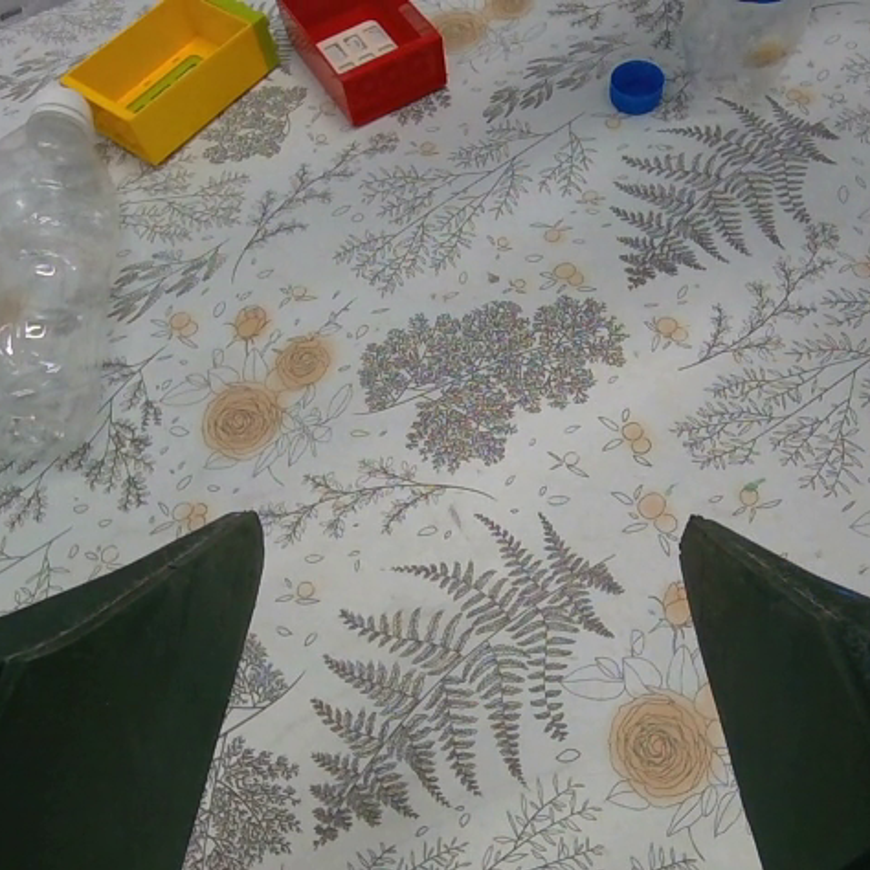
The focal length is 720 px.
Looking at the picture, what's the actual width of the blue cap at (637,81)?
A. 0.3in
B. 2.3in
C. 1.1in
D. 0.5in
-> C. 1.1in
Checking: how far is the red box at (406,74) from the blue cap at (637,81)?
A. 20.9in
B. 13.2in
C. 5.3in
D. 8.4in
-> C. 5.3in
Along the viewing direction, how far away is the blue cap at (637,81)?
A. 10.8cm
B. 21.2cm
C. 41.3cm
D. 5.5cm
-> C. 41.3cm
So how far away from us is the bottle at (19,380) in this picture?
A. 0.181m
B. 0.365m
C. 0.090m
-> B. 0.365m
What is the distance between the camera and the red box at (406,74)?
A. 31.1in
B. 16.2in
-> B. 16.2in
